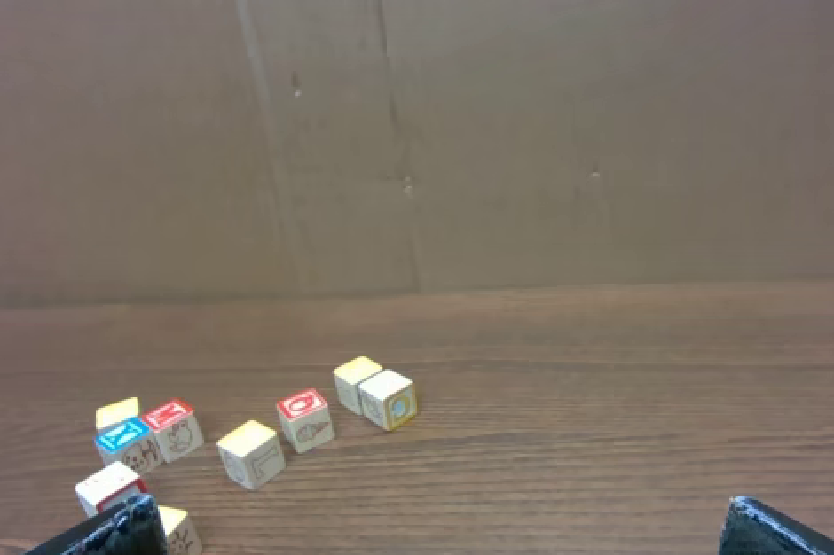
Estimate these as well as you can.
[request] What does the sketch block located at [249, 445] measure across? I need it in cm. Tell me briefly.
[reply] Edge to edge, the sketch block located at [249, 445] spans 4.0 cm.
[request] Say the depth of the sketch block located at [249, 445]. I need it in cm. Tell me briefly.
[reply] From the viewpoint of this photo, the sketch block located at [249, 445] is 38.2 cm away.
